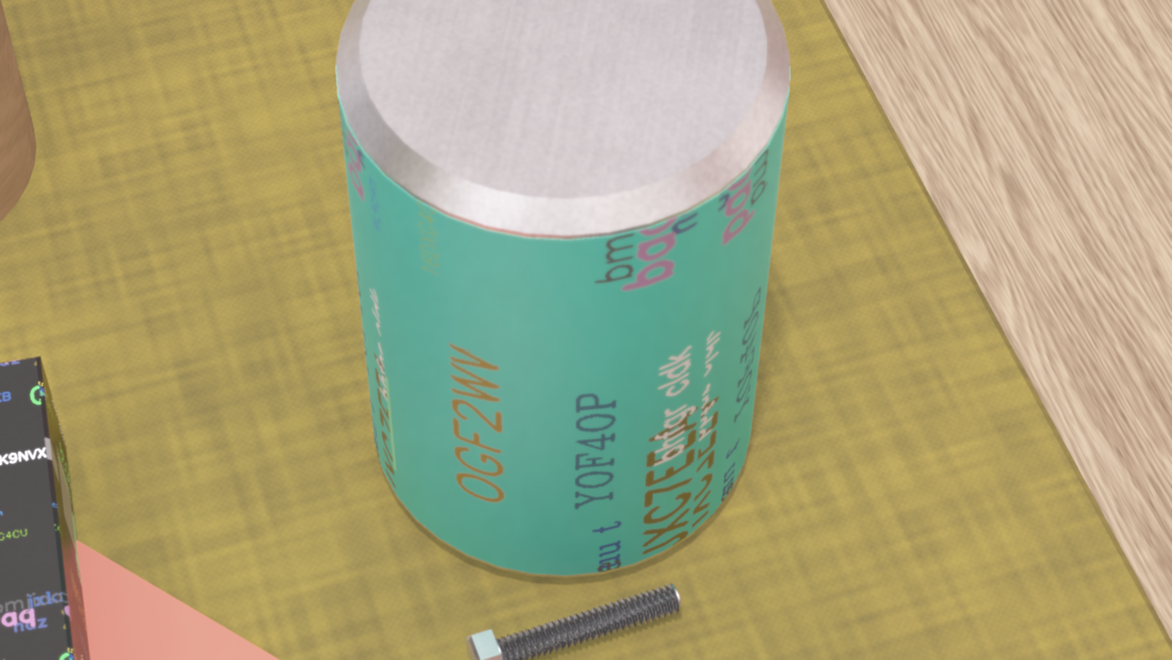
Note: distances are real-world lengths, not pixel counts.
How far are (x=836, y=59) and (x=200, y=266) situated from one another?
148 millimetres

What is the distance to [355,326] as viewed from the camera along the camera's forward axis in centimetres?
49.9

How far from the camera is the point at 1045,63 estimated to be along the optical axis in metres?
1.39

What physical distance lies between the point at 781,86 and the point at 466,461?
91 millimetres

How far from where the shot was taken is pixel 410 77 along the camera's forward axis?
39.2cm

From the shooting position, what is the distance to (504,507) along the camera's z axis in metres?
0.44

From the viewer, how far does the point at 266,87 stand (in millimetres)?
538

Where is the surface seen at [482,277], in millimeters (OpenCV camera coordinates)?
(-16, -8, 390)

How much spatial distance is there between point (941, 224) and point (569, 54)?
5.77 inches

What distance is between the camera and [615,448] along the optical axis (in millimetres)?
427

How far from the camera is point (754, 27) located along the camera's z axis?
1.309ft

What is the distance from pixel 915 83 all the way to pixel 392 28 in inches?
39.91

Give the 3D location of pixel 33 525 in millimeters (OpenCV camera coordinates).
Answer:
(-97, 34, 432)

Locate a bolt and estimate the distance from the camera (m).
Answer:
(576, 627), 0.450 m

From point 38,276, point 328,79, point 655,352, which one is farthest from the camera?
point 328,79

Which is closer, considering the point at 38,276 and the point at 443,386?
the point at 443,386

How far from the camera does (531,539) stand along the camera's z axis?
449 millimetres

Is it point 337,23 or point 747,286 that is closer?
point 747,286
